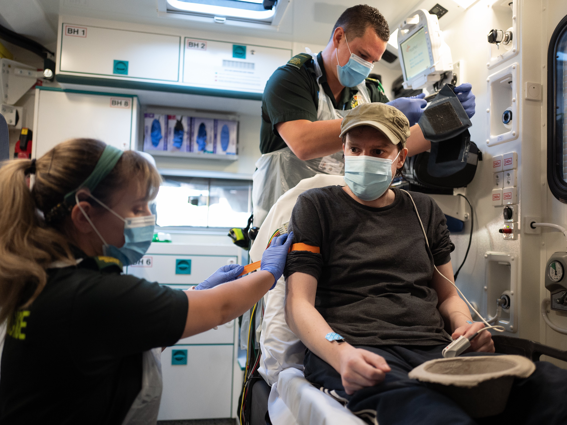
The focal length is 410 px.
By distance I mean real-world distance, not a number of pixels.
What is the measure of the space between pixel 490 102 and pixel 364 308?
174cm

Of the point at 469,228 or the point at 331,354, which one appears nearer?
the point at 331,354

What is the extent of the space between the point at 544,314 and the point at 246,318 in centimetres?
154

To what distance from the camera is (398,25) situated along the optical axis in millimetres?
3361

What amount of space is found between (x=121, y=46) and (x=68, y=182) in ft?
9.98

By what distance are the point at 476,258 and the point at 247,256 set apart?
153cm

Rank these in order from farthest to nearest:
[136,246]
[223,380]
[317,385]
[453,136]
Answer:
[223,380]
[453,136]
[317,385]
[136,246]

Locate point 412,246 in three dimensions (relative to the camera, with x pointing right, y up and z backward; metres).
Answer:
(0.45, -0.12, -1.44)

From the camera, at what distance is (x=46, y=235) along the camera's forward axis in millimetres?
916

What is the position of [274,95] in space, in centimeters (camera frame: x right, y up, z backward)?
(-4, 55, -194)

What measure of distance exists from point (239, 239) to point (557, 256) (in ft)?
5.19

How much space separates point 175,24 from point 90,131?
1.18 metres

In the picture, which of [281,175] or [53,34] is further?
[53,34]

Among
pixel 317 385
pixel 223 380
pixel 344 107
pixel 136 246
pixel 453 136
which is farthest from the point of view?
pixel 223 380

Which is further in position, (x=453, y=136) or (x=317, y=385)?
(x=453, y=136)

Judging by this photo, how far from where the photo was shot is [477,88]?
8.41 ft

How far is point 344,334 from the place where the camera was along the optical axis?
1.27 metres

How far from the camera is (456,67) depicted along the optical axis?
2.79 metres

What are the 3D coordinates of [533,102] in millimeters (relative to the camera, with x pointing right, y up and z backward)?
(1336, 588, -2201)

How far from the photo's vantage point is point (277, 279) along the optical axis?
1284mm

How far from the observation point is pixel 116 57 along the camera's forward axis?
137 inches

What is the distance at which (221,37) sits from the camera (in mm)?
3678

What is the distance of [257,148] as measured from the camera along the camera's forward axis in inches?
169
